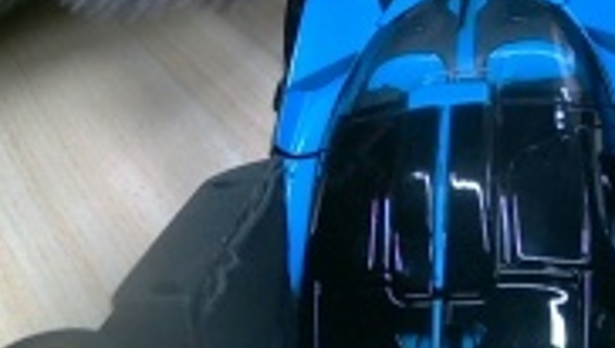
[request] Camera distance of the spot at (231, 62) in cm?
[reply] 17 centimeters.
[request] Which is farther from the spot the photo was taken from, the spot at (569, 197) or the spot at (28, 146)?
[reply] The spot at (28, 146).
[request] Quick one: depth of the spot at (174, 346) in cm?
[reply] 7 centimeters.
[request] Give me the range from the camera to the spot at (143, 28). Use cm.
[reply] 18 centimeters.
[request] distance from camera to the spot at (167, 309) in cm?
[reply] 6 centimeters.
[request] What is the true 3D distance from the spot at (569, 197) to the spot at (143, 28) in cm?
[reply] 12 centimeters.
